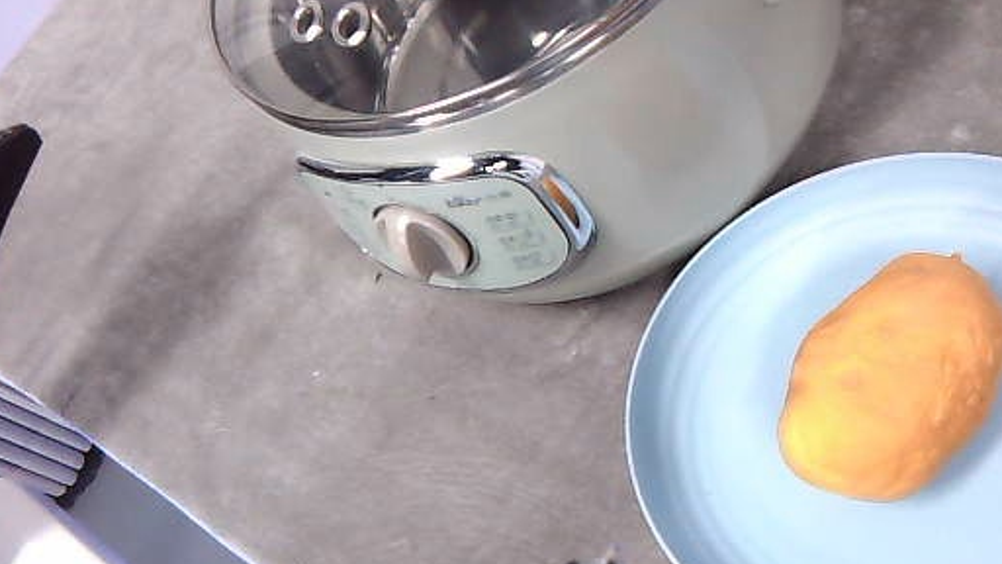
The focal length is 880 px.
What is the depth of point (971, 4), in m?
0.40
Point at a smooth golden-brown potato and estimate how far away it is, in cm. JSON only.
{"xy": [895, 378], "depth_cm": 28.0}
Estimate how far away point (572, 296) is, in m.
0.38
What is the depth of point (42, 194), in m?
0.62
